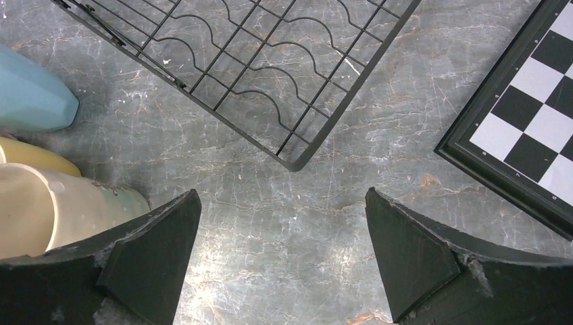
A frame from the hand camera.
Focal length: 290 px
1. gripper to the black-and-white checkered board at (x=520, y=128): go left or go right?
right
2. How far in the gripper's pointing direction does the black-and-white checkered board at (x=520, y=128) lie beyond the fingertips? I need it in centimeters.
around 12.1 cm
